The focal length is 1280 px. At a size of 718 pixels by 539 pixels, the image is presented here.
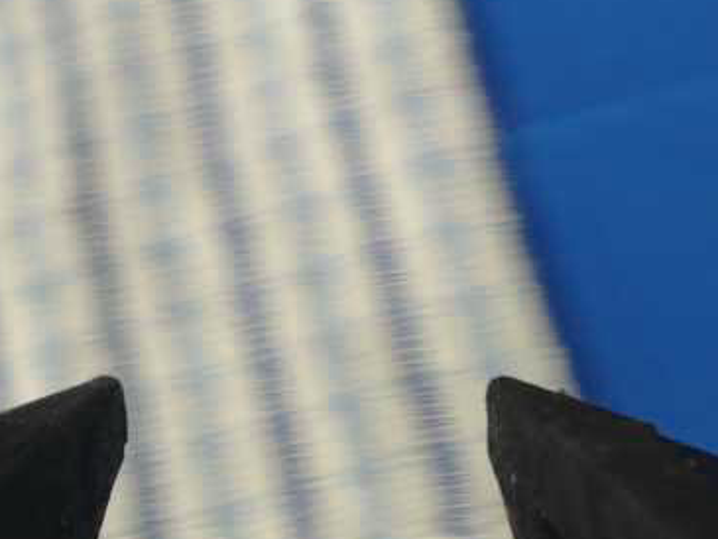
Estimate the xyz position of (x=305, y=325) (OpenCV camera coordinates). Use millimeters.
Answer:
(-10, 11, 242)

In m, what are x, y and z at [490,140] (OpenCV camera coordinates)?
(0.025, -0.025, 0.248)

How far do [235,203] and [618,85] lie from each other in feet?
0.253

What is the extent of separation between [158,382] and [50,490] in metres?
0.117

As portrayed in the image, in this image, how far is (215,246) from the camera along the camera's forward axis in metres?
0.250

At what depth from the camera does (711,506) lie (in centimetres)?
10.1

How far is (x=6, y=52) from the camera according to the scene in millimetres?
274

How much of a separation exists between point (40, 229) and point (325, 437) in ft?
0.245

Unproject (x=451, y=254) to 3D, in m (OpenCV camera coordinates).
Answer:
(0.017, -0.003, 0.242)

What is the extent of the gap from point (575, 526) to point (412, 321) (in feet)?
0.404

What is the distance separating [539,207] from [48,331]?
0.323 ft

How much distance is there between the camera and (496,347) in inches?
9.21

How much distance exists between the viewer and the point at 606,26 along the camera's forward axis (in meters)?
0.253

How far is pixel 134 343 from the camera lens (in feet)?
0.808

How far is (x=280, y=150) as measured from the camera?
255mm

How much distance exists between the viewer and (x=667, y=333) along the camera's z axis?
23.0 centimetres

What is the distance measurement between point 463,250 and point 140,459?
7.2cm

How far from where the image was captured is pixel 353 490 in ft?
0.752
